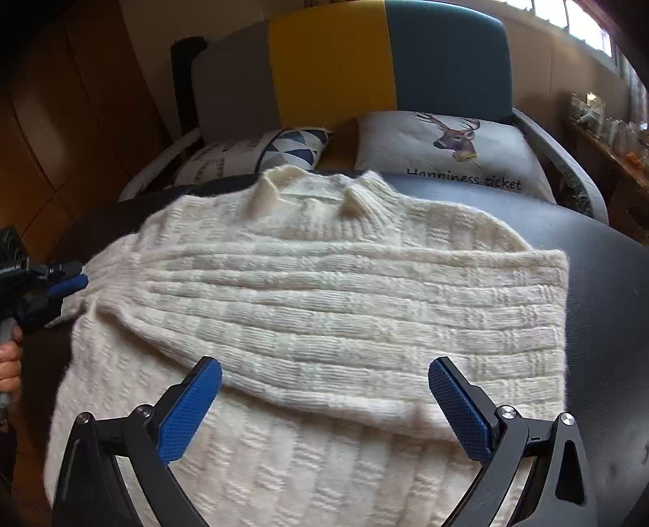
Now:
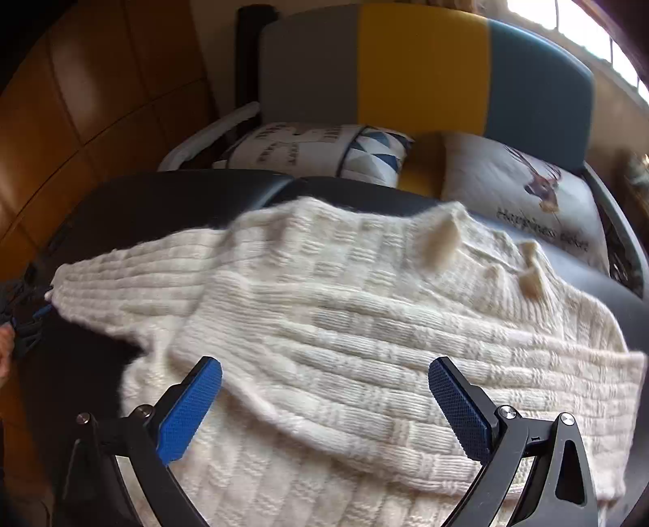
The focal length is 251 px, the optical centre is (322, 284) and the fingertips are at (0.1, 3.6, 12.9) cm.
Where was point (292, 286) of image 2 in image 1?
[160, 251]
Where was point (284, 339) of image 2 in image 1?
[148, 281]
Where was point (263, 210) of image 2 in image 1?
[159, 212]
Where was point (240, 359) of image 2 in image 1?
[125, 296]
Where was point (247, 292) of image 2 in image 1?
[137, 260]
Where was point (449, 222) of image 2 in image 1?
[262, 181]
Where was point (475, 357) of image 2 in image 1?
[257, 269]
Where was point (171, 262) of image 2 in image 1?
[109, 260]
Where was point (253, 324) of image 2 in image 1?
[136, 277]
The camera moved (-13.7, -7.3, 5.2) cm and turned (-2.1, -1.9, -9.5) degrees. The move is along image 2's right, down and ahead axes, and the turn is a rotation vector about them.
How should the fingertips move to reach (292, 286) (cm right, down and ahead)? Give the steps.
In image 1: (160, 251)
Lens distortion: too large to triangulate
Depth ≈ 17.6 cm
Right of the camera = (x − centre x) × depth / focal length = (292 − 322) × 17.6 / 251 = -2.1 cm
Down from the camera = (y − centre y) × depth / focal length = (286 − 284) × 17.6 / 251 = 0.1 cm
Offset = (right, down, depth) − fingertips = (-2.1, 0.1, 17.6) − (0.1, 3.6, 12.9) = (-2.2, -3.5, 4.7) cm
Between the fingers? no
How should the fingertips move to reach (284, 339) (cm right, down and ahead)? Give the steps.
In image 1: (148, 281)
Lens distortion: too large to triangulate
Depth ≈ 15.3 cm
Right of the camera ≈ -2.4 cm
Down from the camera ≈ 3.5 cm
Offset = (right, down, depth) − fingertips = (-2.4, 3.5, 15.3) − (0.1, 3.6, 12.9) = (-2.5, -0.1, 2.4) cm
Between the fingers? no
